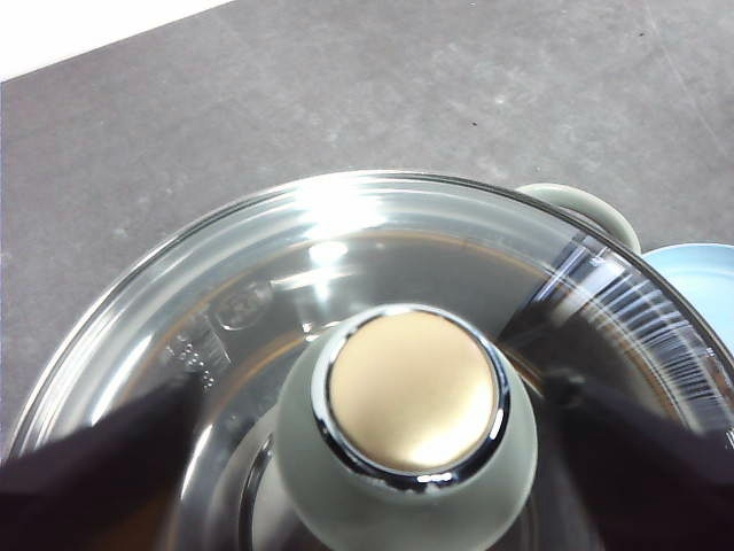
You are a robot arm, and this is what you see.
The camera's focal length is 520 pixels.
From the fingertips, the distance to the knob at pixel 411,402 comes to 18 mm.
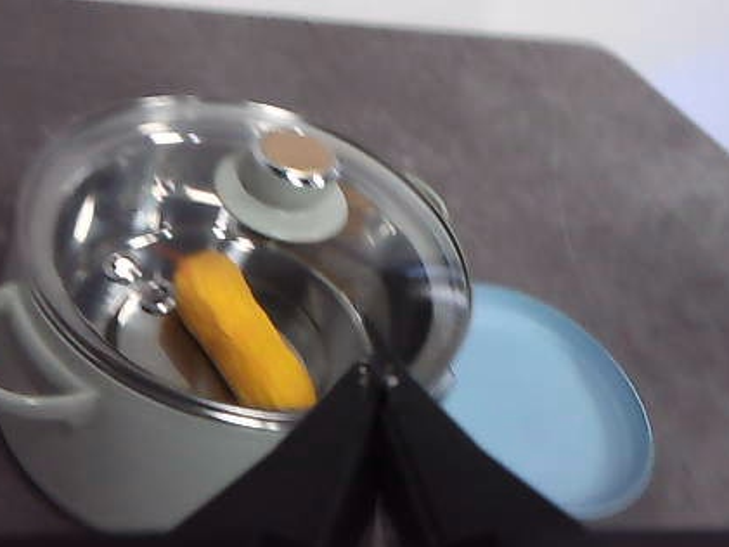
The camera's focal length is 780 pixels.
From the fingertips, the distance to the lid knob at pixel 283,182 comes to 245 mm.
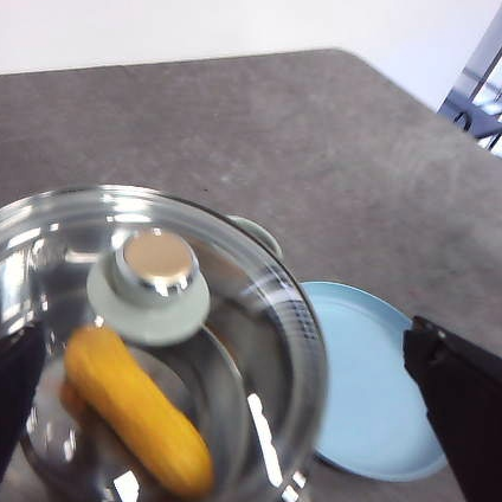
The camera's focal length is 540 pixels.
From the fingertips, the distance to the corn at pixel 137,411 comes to 227 mm.
